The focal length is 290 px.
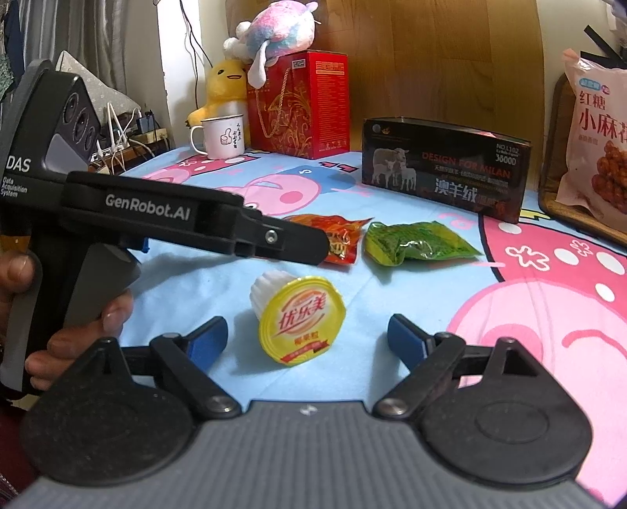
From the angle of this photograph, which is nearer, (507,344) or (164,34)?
(507,344)

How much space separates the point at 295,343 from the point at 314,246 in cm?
4.6

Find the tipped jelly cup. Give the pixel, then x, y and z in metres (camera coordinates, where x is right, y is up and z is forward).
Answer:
[299,319], at (-0.003, -0.029, 0.119)

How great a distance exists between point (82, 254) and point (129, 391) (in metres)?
0.091

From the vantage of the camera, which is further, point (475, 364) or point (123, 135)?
point (123, 135)

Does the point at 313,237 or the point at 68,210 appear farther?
the point at 313,237

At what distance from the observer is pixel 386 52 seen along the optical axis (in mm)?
425

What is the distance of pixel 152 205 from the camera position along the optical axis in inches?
3.33

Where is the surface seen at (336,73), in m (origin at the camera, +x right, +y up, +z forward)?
(0.053, 0.311, 0.448)

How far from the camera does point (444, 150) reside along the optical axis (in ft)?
0.890

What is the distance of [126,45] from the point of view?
29.37 inches

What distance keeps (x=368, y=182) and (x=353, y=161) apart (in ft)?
0.395

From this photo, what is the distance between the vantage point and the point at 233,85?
54.4cm

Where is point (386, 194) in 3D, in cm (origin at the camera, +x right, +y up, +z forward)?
(9.1, 6.3, 32.2)

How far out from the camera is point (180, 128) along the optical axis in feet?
2.608

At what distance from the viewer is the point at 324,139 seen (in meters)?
0.491

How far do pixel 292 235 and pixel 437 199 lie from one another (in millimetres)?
234

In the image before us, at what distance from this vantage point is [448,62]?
0.363 m
